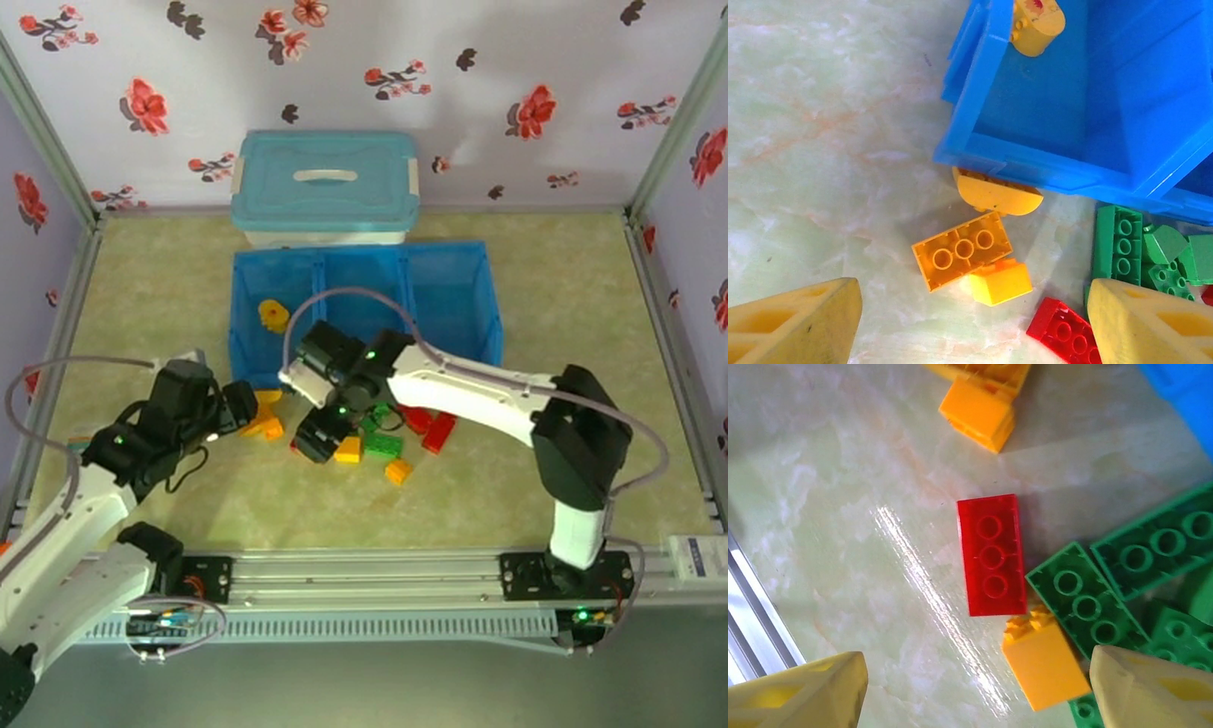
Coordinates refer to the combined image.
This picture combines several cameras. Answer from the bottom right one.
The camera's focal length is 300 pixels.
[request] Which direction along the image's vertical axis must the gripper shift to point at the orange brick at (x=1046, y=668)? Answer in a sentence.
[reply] Go down.
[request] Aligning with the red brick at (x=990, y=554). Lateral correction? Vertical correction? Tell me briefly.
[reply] Roughly 0.8 cm to the right and 0.1 cm up.
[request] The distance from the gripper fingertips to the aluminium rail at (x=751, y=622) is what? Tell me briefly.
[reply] About 21.6 cm straight-line.
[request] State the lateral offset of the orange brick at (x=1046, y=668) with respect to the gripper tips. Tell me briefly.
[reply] Just about 3.5 cm to the right.
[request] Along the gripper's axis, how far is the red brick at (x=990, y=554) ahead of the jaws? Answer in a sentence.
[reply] The red brick at (x=990, y=554) is 7.5 cm ahead.
